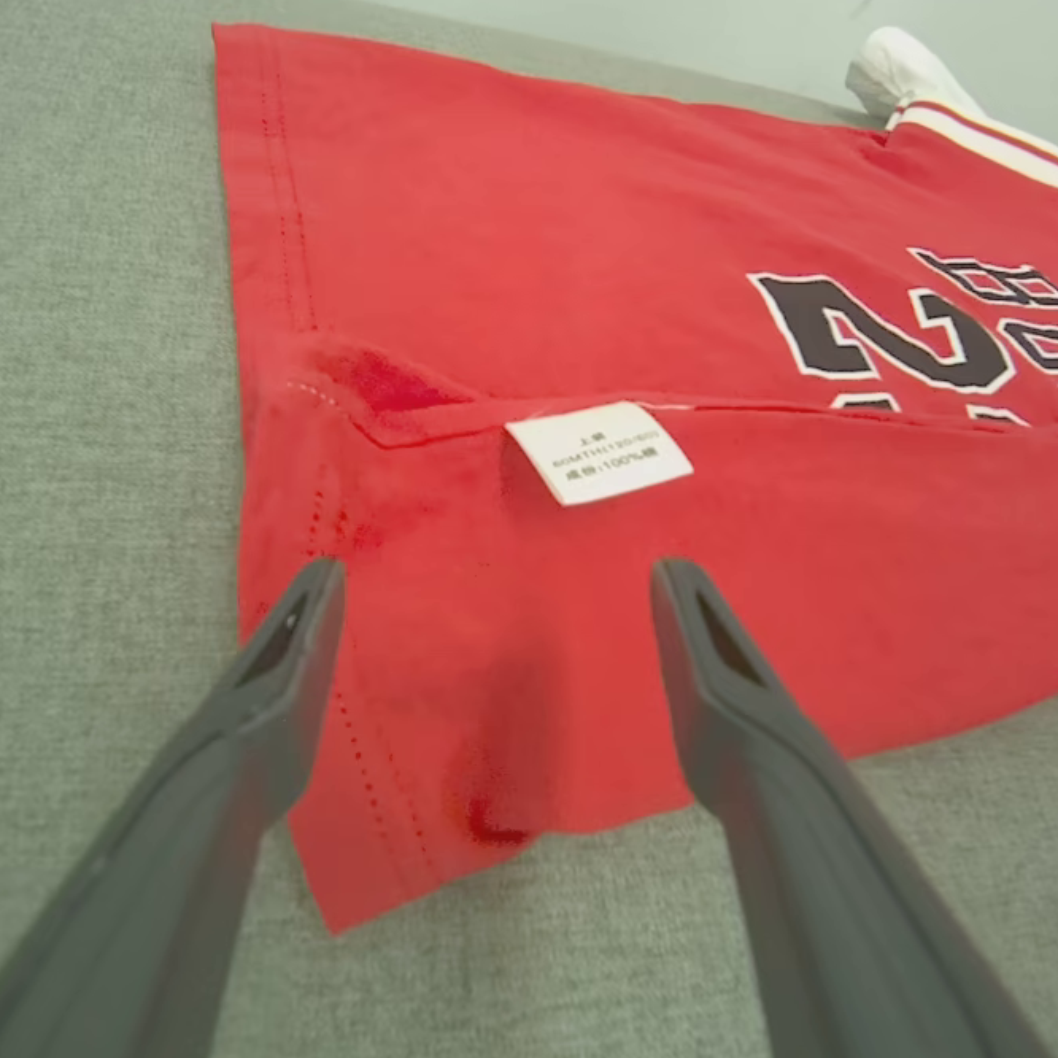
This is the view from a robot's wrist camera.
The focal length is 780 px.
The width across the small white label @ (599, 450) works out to 1.1 in.
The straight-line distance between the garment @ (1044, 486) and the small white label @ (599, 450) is 5.1 in.
